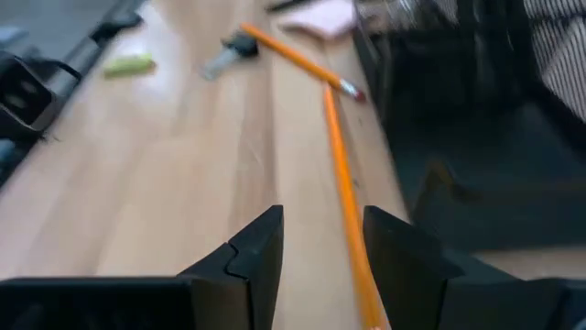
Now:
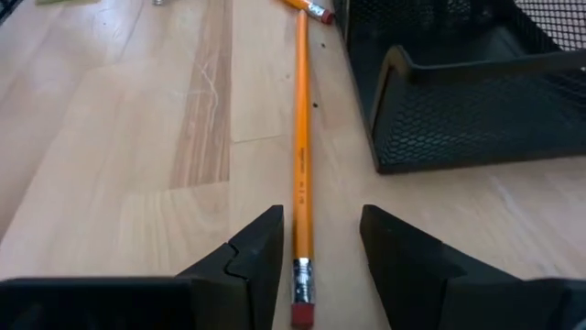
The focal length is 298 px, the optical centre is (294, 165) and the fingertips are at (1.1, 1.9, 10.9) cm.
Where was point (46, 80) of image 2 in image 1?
[112, 151]
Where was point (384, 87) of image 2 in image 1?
[427, 189]
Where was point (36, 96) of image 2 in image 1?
[104, 165]
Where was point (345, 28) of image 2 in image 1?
[382, 108]
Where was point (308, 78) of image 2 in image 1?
[348, 156]
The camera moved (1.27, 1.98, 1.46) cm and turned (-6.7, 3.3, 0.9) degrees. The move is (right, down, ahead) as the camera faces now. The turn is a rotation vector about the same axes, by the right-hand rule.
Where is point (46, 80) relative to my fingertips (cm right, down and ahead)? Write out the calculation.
In image 1: (112, 151)
Lens distortion: small
Without the rotation = (112, 151) rotated by (6.7, -3.3, -0.9) degrees = (85, 118)
Shift in x = 85 - 46 = 39 px
Pixels from centre = 85 - 294 = -209 px
Depth = (focal length * move right - pixels from centre * move ahead) / shift = (298 * 1.27 - (-209) * 1.46) / 39 = (378.46 - (-305.14)) / 39 = 683.6 / 39 = 17.5 cm
Right of the camera ≈ -14.8 cm
Down from the camera ≈ -5.1 cm
Offset = (right, down, depth) - fingertips = (-14.8, -5.1, 17.5) - (1.1, 1.9, 10.9) = (-15.9, -7.0, 6.6) cm
Would closing now pinch that exact spot? no
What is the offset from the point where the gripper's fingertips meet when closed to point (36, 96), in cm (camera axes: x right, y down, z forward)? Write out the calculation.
In image 1: (104, 165)
Lens distortion: small
Without the rotation = (104, 165) rotated by (6.7, -3.3, -0.9) degrees = (77, 133)
Shift in x = 77 - 36 = 41 px
Pixels from centre = 77 - 294 = -217 px
Depth = (focal length * move right - pixels from centre * move ahead) / shift = (298 * 1.27 - (-217) * 1.46) / 41 = (378.46 - (-316.82)) / 41 = 695.28 / 41 = 17.0 cm
Right of the camera ≈ -14.9 cm
Down from the camera ≈ -4.0 cm
Offset = (right, down, depth) - fingertips = (-14.9, -4.0, 17.0) - (1.1, 1.9, 10.9) = (-16.0, -5.9, 6.1) cm
Would closing now pinch that exact spot? no
